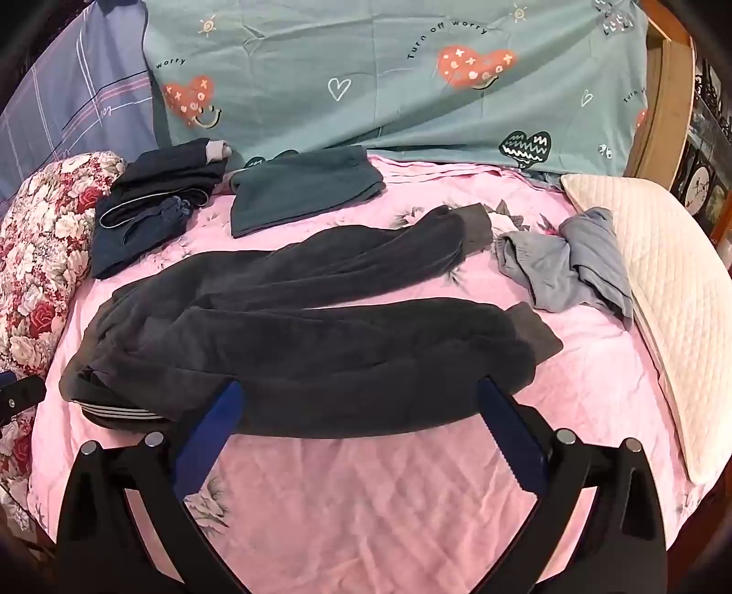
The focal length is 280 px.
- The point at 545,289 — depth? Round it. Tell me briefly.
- It's roughly 32 cm from the lens.
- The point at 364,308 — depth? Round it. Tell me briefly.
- It's roughly 31 cm from the lens.
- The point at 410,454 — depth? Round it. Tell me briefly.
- It's roughly 23 cm from the lens.
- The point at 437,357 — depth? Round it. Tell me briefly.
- It's roughly 27 cm from the lens.
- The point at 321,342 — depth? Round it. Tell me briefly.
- It's roughly 28 cm from the lens.
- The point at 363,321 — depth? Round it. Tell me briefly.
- It's roughly 30 cm from the lens.
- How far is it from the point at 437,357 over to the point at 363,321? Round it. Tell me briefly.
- I get 9 cm.
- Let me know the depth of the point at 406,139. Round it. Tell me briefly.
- Approximately 49 cm.
